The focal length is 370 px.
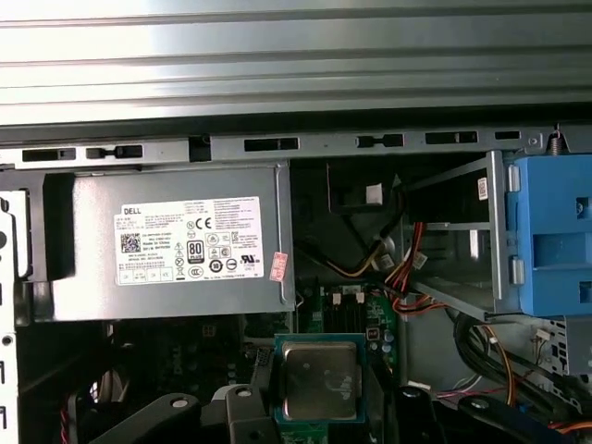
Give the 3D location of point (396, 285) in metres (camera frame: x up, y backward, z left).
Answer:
(-0.047, -0.297, -0.081)

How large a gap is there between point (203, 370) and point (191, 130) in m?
0.233

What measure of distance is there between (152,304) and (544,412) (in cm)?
31.4

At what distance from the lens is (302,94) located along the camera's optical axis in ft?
1.158

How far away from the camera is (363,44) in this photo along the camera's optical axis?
0.354 meters

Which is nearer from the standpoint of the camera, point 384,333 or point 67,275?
point 67,275

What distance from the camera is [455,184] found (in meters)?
0.242

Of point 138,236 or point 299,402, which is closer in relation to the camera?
point 299,402

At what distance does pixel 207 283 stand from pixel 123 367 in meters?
0.129

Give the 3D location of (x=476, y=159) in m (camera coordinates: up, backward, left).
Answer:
(0.042, -0.224, -0.111)

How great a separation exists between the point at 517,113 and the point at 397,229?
0.169m

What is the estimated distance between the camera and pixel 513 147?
0.613 feet

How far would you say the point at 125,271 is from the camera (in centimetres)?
19.2

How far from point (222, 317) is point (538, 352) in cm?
30.1

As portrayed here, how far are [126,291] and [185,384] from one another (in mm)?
176

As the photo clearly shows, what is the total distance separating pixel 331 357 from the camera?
14.9cm

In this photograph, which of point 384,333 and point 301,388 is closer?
point 301,388

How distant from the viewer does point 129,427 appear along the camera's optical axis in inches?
3.51

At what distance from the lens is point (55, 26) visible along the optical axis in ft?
1.147

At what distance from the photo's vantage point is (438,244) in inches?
13.38

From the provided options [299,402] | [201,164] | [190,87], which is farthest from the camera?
[190,87]

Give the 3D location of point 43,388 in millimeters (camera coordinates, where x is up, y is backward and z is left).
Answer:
(-88, -197, 138)

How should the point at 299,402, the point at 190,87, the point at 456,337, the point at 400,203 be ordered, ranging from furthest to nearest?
the point at 190,87, the point at 400,203, the point at 456,337, the point at 299,402
